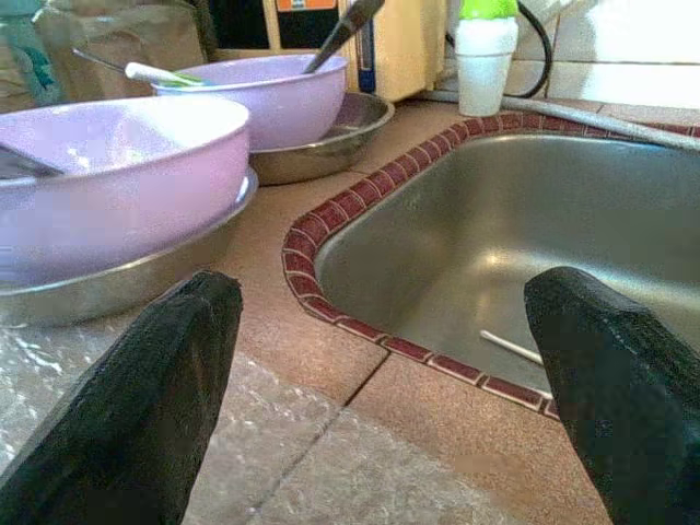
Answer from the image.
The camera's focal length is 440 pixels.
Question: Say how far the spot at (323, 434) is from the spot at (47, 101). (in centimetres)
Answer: I'd say 63.2 centimetres.

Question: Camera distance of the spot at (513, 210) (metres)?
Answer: That's 0.430 metres.

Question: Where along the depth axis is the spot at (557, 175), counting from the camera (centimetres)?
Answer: About 40.5 centimetres.

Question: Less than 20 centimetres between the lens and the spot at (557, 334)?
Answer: yes

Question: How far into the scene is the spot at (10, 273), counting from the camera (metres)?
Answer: The camera is 0.159 metres from the spot at (10, 273).

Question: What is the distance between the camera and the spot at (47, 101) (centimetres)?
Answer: About 56.4 centimetres from the camera.

